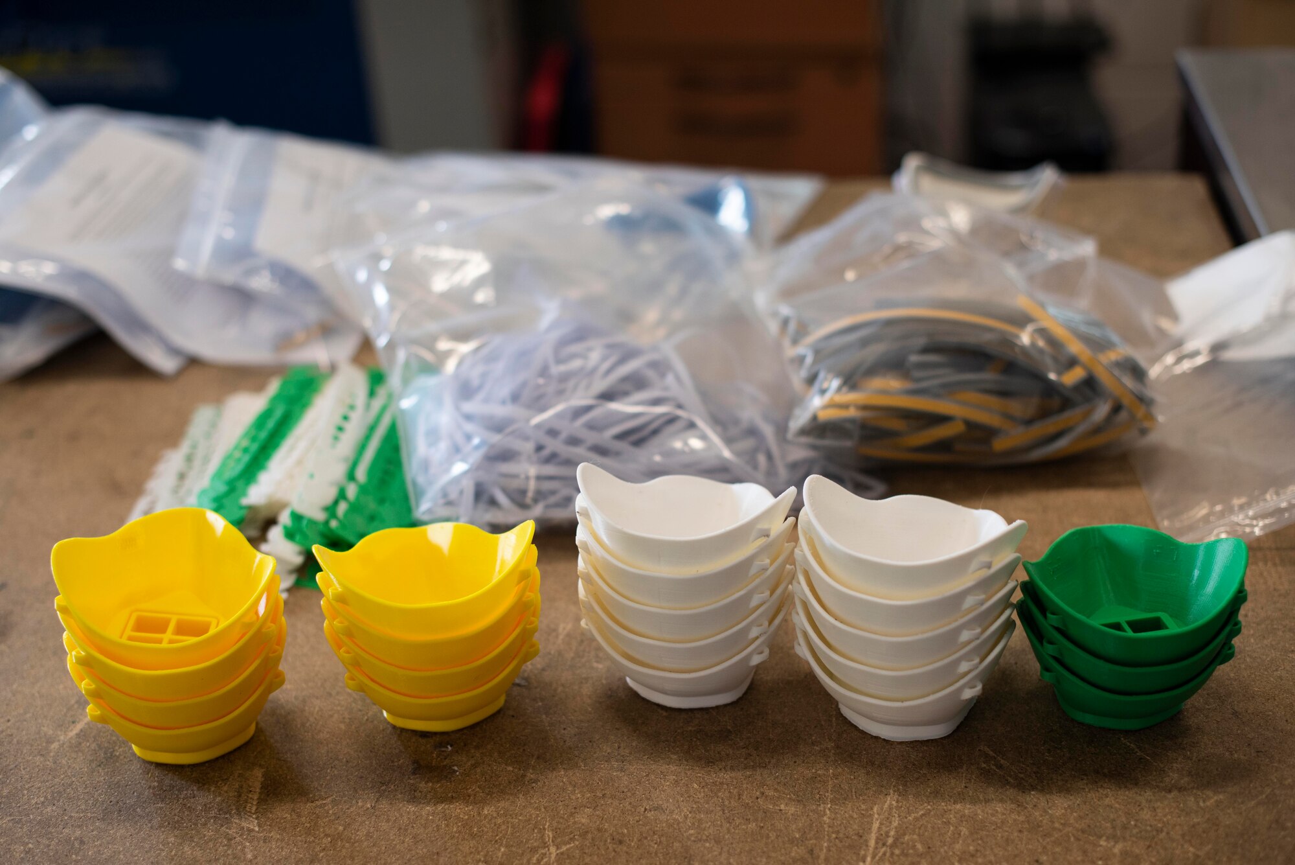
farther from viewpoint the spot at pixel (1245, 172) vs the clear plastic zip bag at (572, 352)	spot at pixel (1245, 172)
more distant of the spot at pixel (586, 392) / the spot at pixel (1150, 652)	spot at pixel (586, 392)
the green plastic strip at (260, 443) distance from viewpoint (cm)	64
